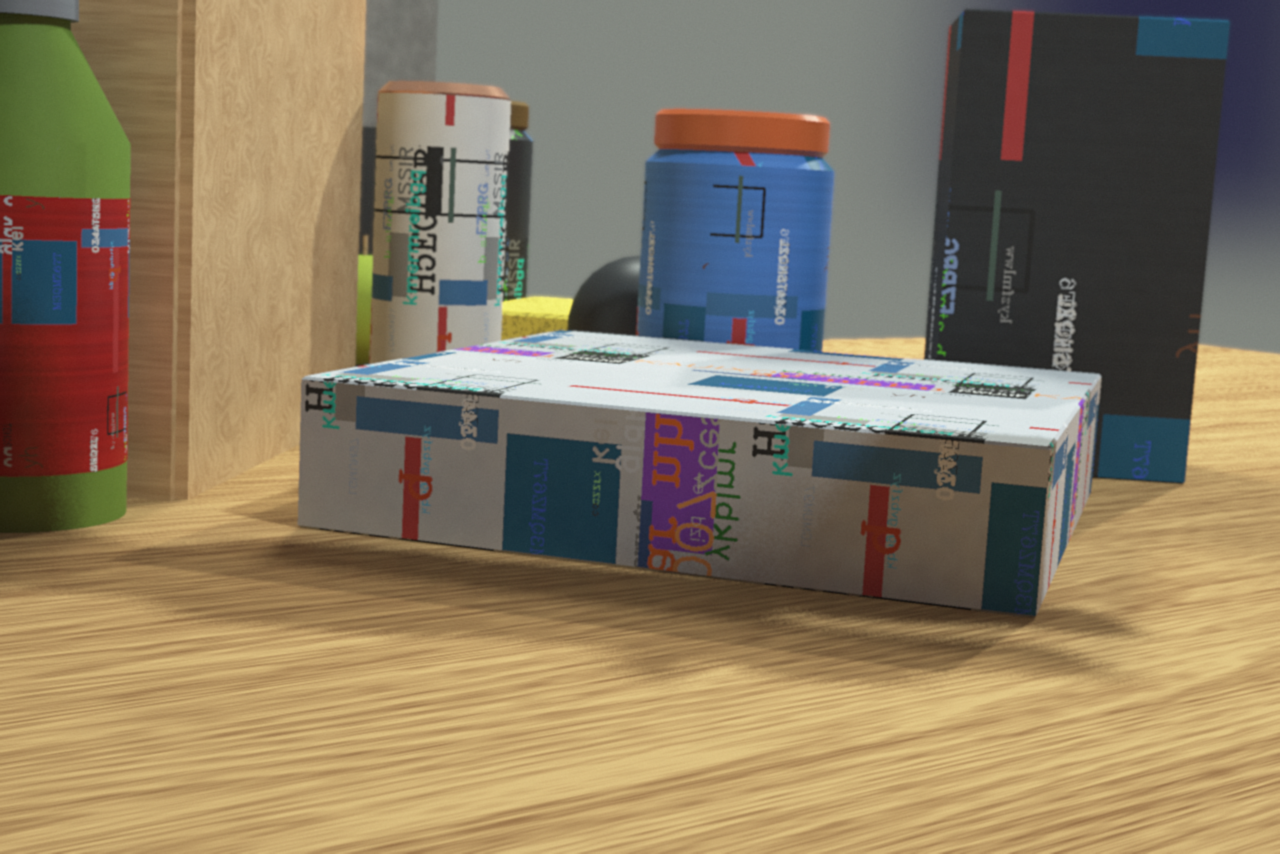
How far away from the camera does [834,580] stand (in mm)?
435

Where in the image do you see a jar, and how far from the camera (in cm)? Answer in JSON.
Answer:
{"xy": [736, 229], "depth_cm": 64.0}

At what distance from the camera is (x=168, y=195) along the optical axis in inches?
19.57

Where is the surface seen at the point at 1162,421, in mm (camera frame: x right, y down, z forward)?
(192, -2, 637)

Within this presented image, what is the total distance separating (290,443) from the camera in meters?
0.613

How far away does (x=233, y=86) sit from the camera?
0.529 metres

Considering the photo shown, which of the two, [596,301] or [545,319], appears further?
[545,319]

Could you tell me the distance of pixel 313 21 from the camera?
608mm

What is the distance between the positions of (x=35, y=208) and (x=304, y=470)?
9.8 cm

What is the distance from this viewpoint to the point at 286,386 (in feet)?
1.981

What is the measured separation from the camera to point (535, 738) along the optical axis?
311 millimetres

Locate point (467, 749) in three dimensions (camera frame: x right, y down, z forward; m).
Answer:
(-0.030, 0.056, 0.304)

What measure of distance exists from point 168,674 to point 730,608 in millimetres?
137

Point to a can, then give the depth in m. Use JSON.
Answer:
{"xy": [438, 218], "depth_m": 0.679}

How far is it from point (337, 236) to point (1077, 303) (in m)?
0.276

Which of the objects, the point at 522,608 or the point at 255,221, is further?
the point at 255,221

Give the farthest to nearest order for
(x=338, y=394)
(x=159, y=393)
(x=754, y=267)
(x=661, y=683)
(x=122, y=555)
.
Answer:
(x=754, y=267) → (x=159, y=393) → (x=338, y=394) → (x=122, y=555) → (x=661, y=683)

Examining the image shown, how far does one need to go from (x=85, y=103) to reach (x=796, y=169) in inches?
10.86

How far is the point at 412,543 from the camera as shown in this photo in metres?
0.469
